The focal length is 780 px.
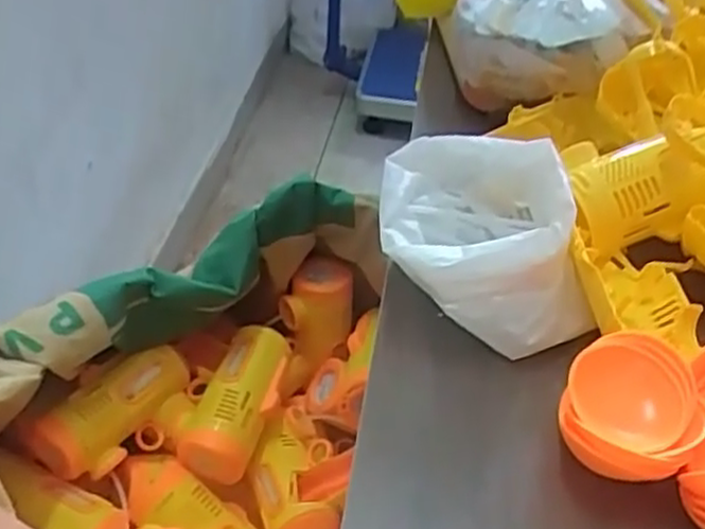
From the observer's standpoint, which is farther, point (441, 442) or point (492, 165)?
point (492, 165)

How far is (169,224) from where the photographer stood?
137.9cm

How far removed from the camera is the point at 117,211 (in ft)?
4.212

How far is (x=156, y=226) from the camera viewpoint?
1.350 metres

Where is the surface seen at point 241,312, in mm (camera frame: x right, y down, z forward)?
(-107, 46, 747)

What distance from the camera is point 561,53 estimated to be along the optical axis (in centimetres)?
55.2

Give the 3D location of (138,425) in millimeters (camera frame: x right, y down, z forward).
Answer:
(-180, 136, 655)

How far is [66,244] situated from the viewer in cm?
122.2

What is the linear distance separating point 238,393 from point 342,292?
13.7 centimetres

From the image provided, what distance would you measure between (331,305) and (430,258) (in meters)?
0.325

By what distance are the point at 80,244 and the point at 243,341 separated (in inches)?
26.70

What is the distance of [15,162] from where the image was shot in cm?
104.4

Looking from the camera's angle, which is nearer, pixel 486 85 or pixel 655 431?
pixel 655 431

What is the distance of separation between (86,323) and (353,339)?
0.225 m

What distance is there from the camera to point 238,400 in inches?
25.30

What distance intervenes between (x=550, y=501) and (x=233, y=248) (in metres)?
0.374

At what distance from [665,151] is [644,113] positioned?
0.059 m

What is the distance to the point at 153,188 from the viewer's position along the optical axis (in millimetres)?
1294

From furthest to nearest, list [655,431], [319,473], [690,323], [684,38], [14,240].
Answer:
[14,240] → [319,473] → [684,38] → [690,323] → [655,431]

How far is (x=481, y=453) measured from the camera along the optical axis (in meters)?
0.370

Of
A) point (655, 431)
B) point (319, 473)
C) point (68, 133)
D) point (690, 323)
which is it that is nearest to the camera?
point (655, 431)

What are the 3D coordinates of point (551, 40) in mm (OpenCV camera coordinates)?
(144, -161, 559)

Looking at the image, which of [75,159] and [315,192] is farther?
[75,159]
